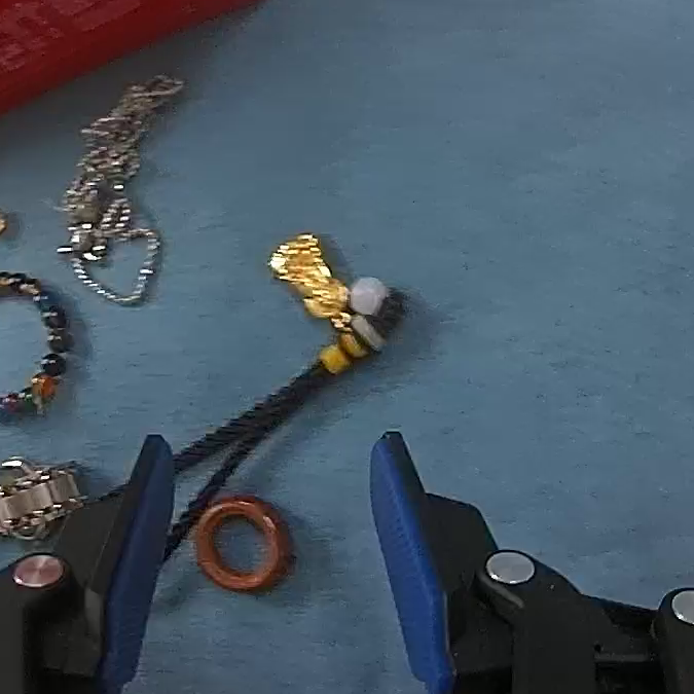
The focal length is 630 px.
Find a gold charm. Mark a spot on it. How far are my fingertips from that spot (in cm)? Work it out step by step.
Where the fingertips would meet: pixel (278, 462), depth ≈ 12.9 cm
Gold charm: pixel (297, 262), depth ≈ 17.8 cm
Forward = object depth − fingertip depth = 17.8 − 12.9 = 4.9 cm
Right of the fingertips ≈ 0.6 cm
Down from the fingertips ≈ -4.4 cm
Straight-line distance = √(forward² + right² + down²) = √(4.9² + 0.6² + (-4.4)²) = 6.6 cm
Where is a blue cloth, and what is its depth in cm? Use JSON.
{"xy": [673, 40], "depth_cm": 15.0}
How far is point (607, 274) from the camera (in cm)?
14.9
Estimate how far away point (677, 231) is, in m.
0.143
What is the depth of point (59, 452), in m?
0.200
